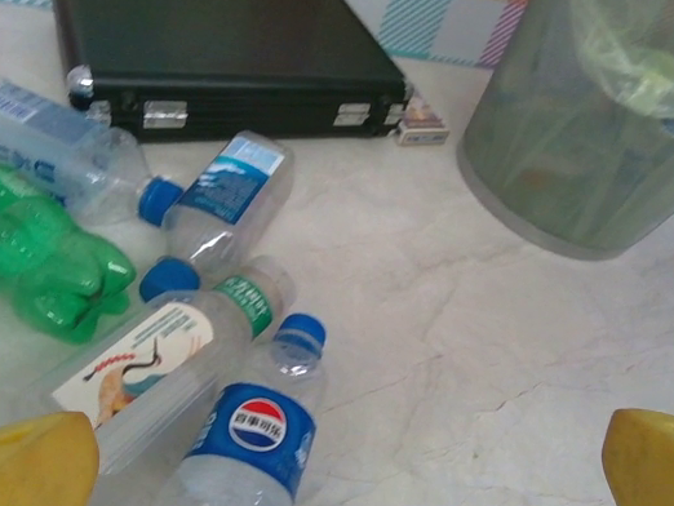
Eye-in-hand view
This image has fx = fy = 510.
* **d(the blue-labelled bottle at x=249, y=448, the green bottle at x=29, y=253):** 15.5 cm
* **range to the green bottle at x=29, y=253:** 26.6 cm
* **farther object (point x=220, y=131 | the blue-labelled bottle at x=249, y=448):** point x=220, y=131
